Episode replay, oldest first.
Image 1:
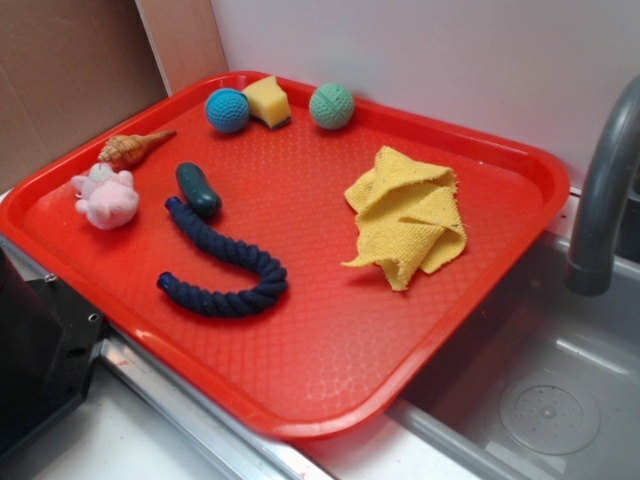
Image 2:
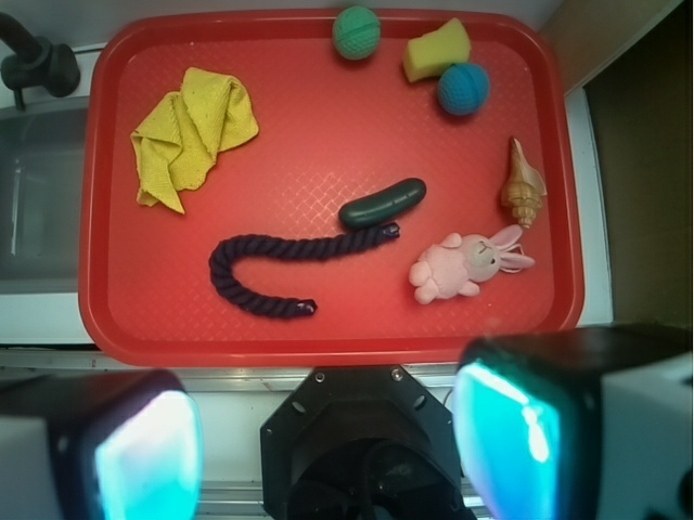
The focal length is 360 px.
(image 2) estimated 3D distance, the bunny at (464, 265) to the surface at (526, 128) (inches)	6
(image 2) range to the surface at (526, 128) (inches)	12
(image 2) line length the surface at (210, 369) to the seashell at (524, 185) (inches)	12
